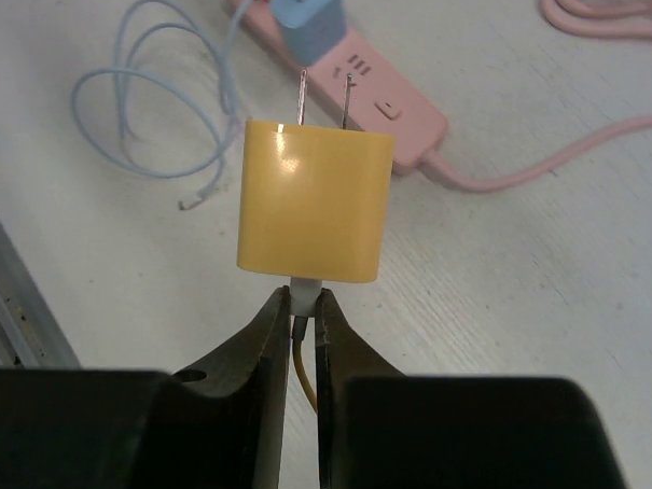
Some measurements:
I'd like to know the distance between pixel 318,94 and pixel 527,268.
1: 31cm
2: 52cm
3: 19cm
4: 12cm
-> 3
Camera-to-pixel 317,18 range?
1: 25cm
2: 15cm
-> 1
Find out if pixel 586,70 is farther than 60cm from the camera
1: No
2: Yes
-> 1
need distance pixel 317,18 to pixel 427,241
1: 22cm
2: 16cm
-> 2
what depth is pixel 318,94 at
1: 9cm
2: 59cm
3: 31cm
4: 16cm
-> 3
